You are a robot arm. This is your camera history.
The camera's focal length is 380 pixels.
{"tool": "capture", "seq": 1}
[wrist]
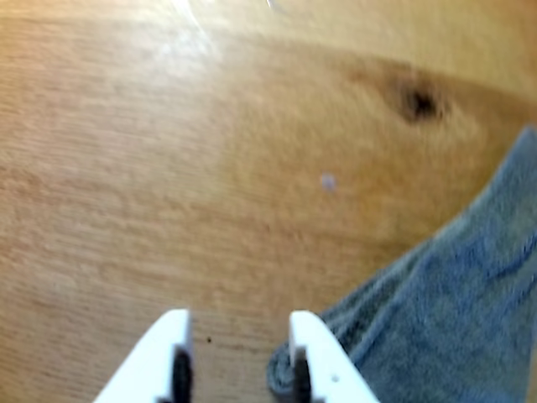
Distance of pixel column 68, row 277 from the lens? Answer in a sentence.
The range from the camera to pixel column 68, row 277 is 17.3 centimeters.
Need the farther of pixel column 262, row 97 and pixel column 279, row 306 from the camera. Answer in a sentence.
From the camera's viewpoint, the farther of pixel column 262, row 97 and pixel column 279, row 306 is pixel column 262, row 97.
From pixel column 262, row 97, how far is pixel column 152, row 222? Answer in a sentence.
The actual distance between pixel column 262, row 97 and pixel column 152, row 222 is close to 9.4 centimeters.
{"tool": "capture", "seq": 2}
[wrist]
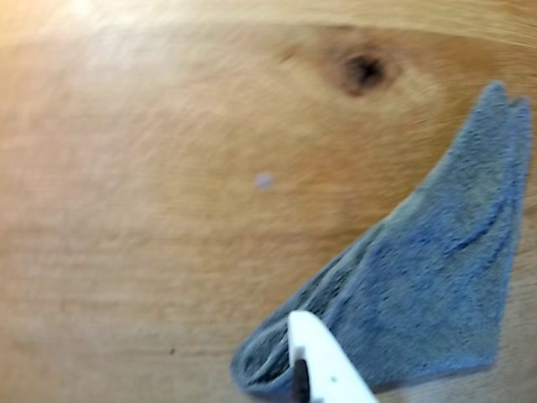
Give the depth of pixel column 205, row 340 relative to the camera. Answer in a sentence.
Relative to the camera, pixel column 205, row 340 sits at a depth of 14.3 centimeters.
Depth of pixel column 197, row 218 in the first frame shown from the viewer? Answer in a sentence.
Pixel column 197, row 218 in the first frame shown sits 19.1 centimeters from the camera.
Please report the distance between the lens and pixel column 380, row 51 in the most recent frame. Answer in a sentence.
The photo places pixel column 380, row 51 in the most recent frame at a depth of 16.4 centimeters.
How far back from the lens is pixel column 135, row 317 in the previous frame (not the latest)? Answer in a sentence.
The range from the camera to pixel column 135, row 317 in the previous frame (not the latest) is 17.2 centimeters.
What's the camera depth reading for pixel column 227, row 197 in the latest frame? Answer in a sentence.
By my estimate, pixel column 227, row 197 in the latest frame is 15.2 centimeters from the camera.
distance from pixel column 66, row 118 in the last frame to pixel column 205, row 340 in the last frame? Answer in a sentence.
Taking depth into account, pixel column 66, row 118 in the last frame and pixel column 205, row 340 in the last frame are 11.6 centimeters apart.
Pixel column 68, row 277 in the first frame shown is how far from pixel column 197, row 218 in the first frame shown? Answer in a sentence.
distance from pixel column 197, row 218 in the first frame shown to pixel column 68, row 277 in the first frame shown is roughly 7.5 centimeters
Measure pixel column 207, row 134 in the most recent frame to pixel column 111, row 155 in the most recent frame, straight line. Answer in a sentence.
From pixel column 207, row 134 in the most recent frame to pixel column 111, row 155 in the most recent frame it is 4.3 centimeters.
